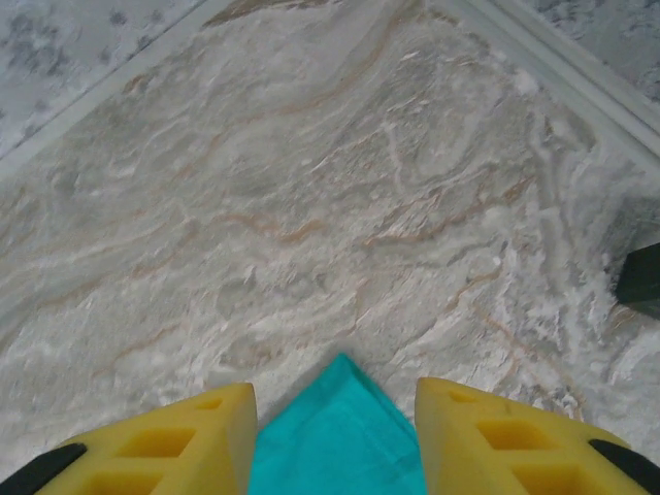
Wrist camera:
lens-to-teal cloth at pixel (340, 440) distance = 233 mm
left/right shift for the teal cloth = right: 5 mm
